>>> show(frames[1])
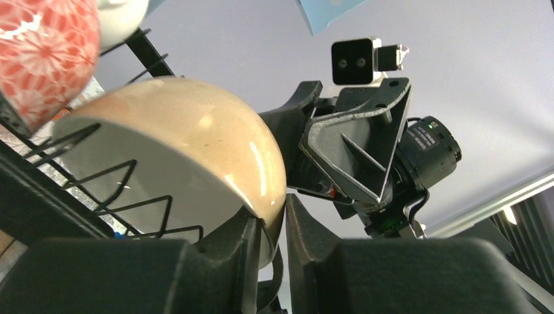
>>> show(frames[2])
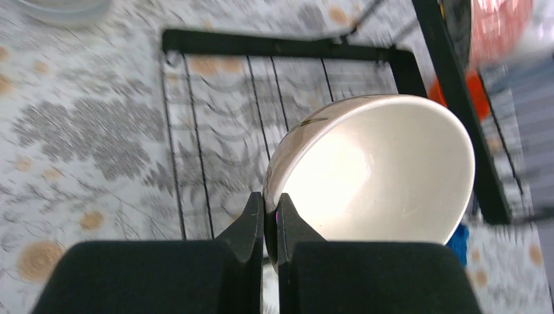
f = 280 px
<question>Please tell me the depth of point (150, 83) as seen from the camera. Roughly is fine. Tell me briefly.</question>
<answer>Looks like 372 mm.</answer>
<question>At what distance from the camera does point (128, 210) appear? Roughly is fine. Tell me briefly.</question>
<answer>325 mm or so.</answer>
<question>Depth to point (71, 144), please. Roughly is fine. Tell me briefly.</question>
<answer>I'd say 321 mm.</answer>
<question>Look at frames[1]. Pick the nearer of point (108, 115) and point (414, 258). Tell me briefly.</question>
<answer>Point (414, 258), by the look of it.</answer>
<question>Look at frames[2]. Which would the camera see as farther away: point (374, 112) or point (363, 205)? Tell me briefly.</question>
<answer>Point (363, 205) is farther.</answer>
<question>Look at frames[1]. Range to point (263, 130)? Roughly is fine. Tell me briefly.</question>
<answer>Close to 130 mm.</answer>
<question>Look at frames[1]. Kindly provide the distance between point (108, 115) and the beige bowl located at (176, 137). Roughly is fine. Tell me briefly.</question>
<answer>Straight line: 28 mm.</answer>
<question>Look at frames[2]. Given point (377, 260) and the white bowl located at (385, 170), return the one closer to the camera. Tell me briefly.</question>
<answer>It looks like point (377, 260) is nearer.</answer>
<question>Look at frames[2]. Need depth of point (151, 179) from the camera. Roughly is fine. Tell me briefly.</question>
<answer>Around 343 mm.</answer>
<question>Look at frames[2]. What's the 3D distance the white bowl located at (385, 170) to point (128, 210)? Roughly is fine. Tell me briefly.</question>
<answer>About 288 mm.</answer>
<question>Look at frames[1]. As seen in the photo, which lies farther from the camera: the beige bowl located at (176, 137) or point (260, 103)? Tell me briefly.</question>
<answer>Point (260, 103), it's more distant.</answer>
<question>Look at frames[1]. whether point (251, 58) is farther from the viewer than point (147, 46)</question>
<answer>Yes.</answer>
